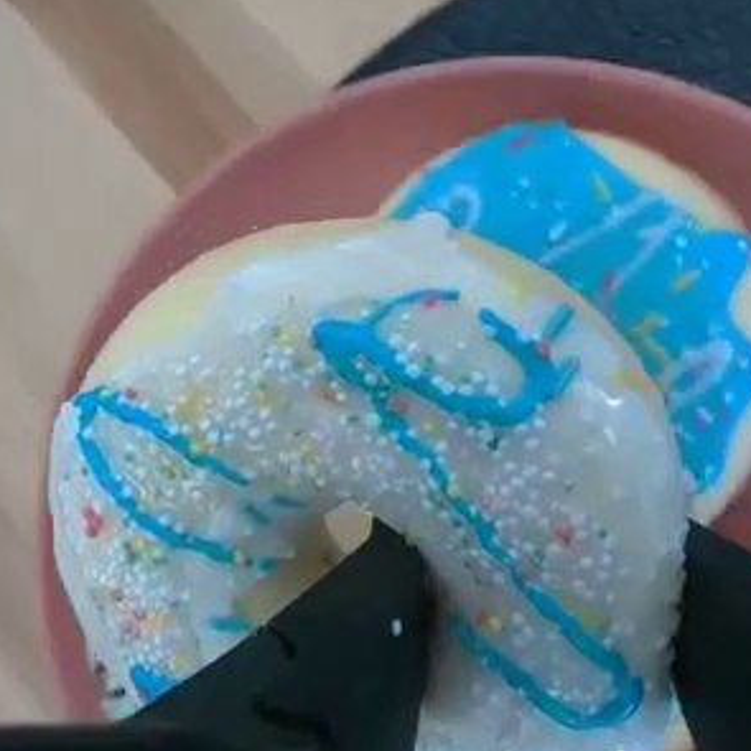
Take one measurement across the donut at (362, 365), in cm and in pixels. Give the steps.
Real span ≈ 7.5 cm
Opposite edges: (86, 377), (668, 647)
Apparent span = √((668 − 86)² + (647 − 377)²) = 642 px
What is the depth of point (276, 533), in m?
0.10
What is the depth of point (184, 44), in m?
0.20
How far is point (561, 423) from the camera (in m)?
0.09
